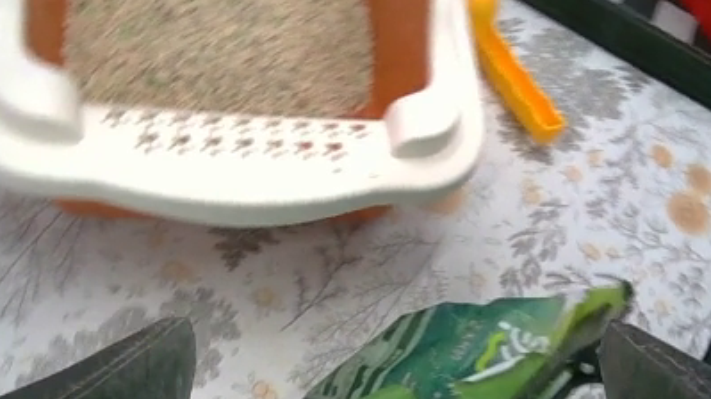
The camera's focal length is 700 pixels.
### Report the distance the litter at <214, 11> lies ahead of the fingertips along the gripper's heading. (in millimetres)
365 millimetres

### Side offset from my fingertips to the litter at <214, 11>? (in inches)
left 5.4 inches

